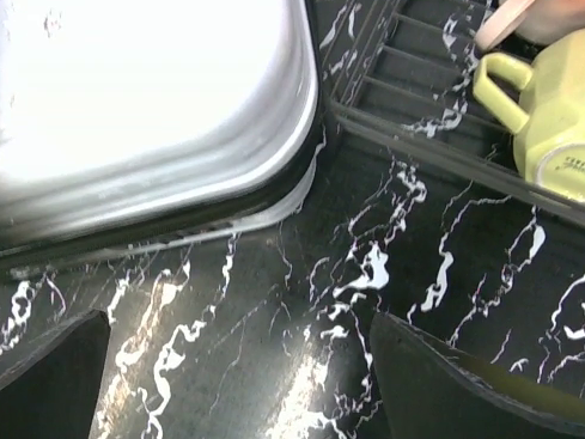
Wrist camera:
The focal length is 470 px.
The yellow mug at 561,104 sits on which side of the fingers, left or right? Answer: Right
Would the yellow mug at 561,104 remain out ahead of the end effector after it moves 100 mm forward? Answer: Yes
